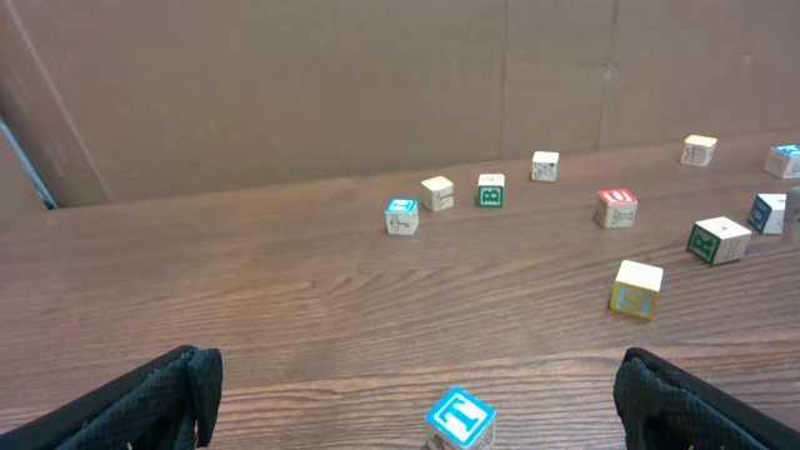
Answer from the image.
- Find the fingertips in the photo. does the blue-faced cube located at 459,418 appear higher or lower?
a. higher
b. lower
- b.
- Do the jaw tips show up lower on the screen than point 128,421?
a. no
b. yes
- a.
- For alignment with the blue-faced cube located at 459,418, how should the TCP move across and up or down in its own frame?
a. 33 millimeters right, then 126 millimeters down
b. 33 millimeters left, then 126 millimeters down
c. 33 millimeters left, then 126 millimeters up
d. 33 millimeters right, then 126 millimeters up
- a.
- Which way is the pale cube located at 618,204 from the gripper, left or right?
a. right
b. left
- a.
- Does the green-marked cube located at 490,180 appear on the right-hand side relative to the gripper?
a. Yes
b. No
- a.
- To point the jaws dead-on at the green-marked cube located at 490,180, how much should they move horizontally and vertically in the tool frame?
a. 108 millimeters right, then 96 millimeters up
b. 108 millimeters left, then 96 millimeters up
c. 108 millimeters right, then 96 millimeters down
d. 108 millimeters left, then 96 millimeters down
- c.
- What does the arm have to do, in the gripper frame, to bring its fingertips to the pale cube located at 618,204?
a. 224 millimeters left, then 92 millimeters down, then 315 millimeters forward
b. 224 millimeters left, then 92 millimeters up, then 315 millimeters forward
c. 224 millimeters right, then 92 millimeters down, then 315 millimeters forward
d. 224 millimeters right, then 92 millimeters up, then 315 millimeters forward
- c.
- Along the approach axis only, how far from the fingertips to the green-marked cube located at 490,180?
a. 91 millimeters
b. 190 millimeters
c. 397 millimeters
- c.
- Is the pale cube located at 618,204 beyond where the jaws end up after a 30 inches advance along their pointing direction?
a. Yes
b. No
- b.
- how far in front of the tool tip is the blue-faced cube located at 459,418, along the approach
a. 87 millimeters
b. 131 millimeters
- a.
